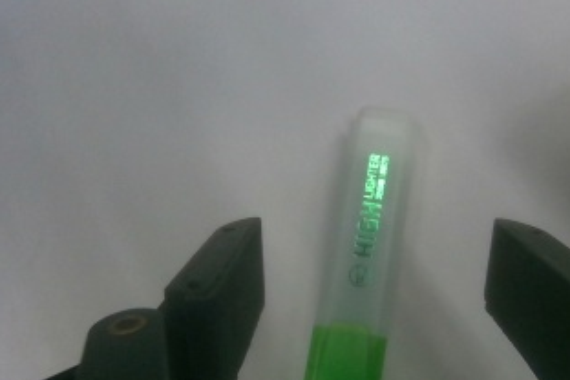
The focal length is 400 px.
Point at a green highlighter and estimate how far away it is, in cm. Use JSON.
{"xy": [344, 371], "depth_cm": 12.1}
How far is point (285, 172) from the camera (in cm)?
15.5
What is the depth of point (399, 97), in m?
0.163
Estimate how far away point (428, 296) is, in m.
0.140
